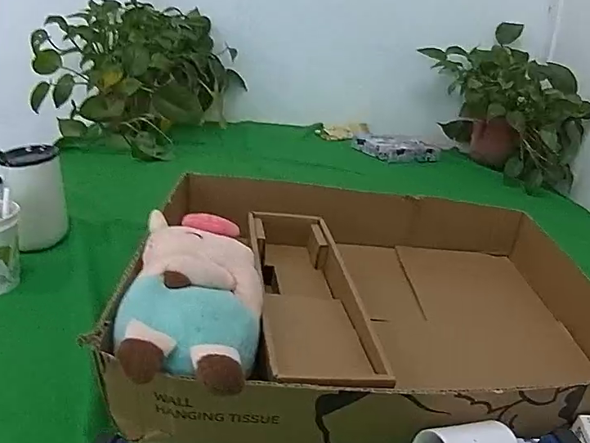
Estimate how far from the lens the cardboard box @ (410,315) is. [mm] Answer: I'd estimate 536 millimetres.
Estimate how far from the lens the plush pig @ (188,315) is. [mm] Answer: I'd estimate 318 millimetres.
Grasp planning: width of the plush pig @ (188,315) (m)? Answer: Roughly 0.098 metres.
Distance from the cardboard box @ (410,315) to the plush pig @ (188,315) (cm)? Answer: Around 28.1 centimetres, point to point.
